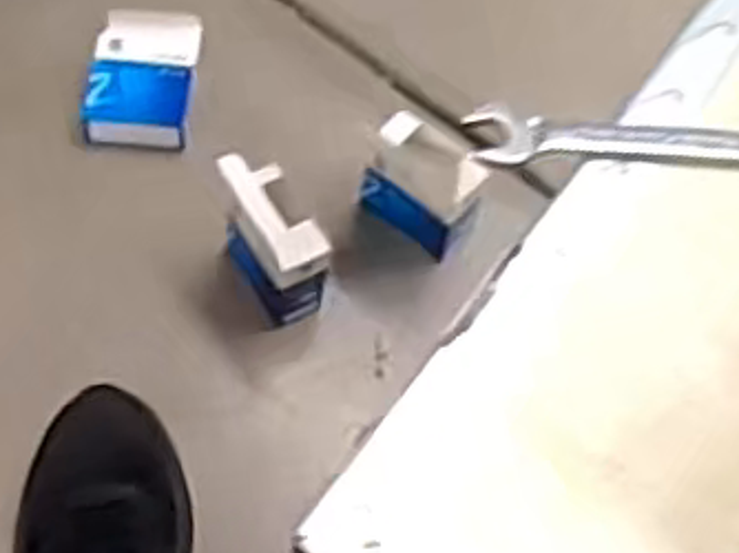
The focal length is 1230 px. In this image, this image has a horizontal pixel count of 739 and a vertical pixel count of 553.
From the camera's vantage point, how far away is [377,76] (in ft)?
3.413

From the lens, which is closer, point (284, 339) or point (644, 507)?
point (644, 507)

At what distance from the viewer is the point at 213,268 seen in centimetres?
91.1

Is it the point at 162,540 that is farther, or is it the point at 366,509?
the point at 162,540

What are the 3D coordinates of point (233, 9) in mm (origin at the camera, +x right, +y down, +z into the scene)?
(-118, -233, 1054)

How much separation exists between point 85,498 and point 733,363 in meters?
0.438

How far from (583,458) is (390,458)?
58 millimetres

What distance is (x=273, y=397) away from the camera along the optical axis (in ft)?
2.913

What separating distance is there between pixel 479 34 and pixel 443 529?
0.766 metres

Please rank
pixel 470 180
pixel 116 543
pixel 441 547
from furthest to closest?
pixel 470 180, pixel 116 543, pixel 441 547

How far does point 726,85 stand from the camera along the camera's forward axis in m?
0.460

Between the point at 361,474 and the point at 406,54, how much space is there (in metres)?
0.729

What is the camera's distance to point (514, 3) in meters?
1.084

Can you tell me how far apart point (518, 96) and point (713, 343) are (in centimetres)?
68.7

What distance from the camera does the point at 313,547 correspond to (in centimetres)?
36.7

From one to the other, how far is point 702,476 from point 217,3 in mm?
764

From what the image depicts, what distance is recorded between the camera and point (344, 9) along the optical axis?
1.076 m

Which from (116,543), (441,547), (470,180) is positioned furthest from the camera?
(470,180)

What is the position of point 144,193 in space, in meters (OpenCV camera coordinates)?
(-0.177, -0.065, 0.957)

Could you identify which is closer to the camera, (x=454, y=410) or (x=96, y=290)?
(x=454, y=410)

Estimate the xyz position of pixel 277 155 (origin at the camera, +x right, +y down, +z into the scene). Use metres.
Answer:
(-0.073, -0.096, 0.972)

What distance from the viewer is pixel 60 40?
3.303 ft

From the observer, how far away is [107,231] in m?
0.948
